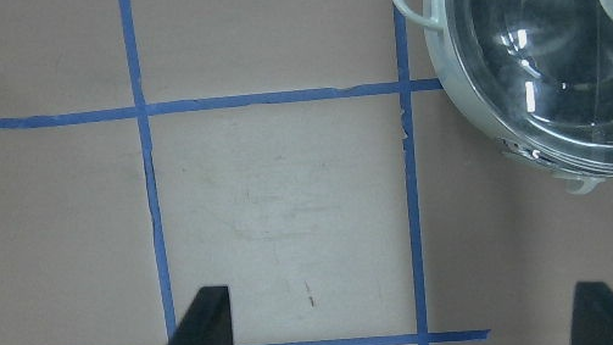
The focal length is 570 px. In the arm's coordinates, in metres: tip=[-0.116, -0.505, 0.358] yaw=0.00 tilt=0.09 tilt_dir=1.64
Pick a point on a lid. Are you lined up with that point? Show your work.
Lid: pixel (575, 68)
Going straight down, the gripper lands at: (384, 157)
Offset right in the image: about 0.153 m
Offset up in the image: about 0.075 m
Image right, in the arm's axes = (cos(yaw), sin(yaw)) = (cos(0.00), sin(0.00)) = (1.000, 0.000)
Image up, in the arm's axes = (-sin(yaw), cos(yaw)) = (0.000, 1.000)
Move = offset right * image right + offset up * image up = 0.153 * (1.000, 0.000) + 0.075 * (0.000, 1.000) = (0.153, 0.075) m
New position = tip + move = (-0.116, -0.505) + (0.153, 0.075) = (0.037, -0.430) m
Length of the move = sqrt(0.153^2 + 0.075^2) = 0.170 m
Lined up (within 0.02 m)? 0.170 >= 0.02, so no
